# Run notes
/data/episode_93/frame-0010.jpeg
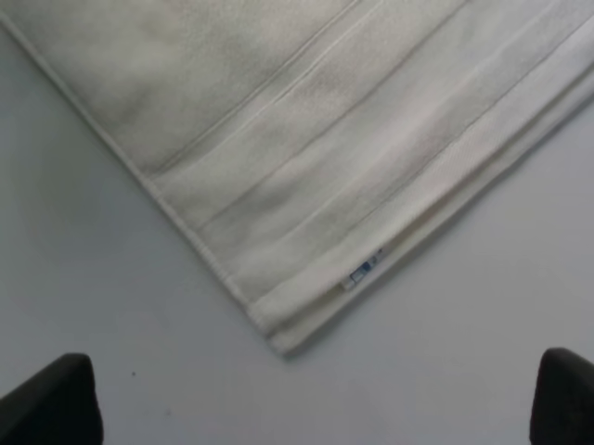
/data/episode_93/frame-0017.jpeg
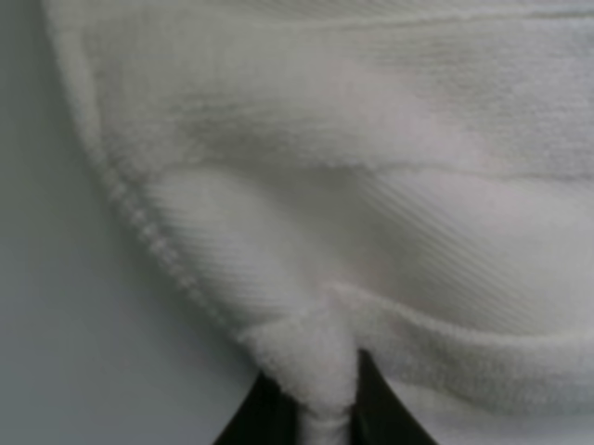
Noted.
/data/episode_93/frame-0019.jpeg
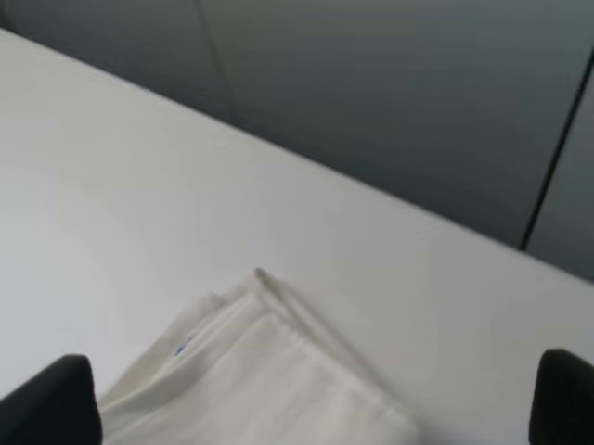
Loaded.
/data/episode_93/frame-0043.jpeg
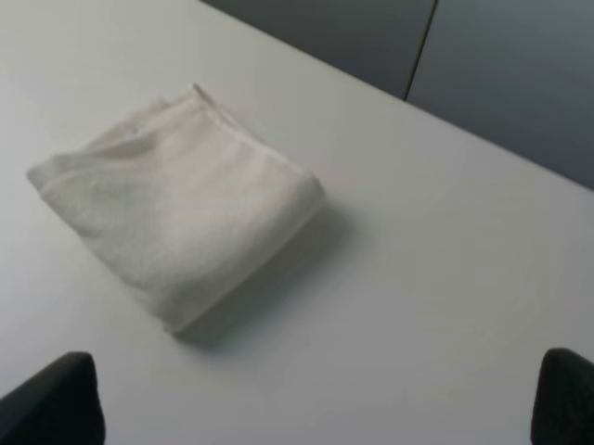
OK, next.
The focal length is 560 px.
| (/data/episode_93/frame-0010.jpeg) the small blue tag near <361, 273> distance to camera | 285 mm |
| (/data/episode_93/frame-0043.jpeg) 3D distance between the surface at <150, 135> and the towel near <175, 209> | 78 mm |
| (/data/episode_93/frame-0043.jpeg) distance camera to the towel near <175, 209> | 432 mm |
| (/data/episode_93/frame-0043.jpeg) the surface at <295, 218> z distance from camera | 436 mm |
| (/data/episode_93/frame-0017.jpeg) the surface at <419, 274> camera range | 102 mm |
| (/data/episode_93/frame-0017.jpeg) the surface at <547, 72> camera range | 94 mm |
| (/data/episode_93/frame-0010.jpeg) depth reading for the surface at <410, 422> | 280 mm |
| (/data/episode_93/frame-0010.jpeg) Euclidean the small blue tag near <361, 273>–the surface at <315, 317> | 33 mm |
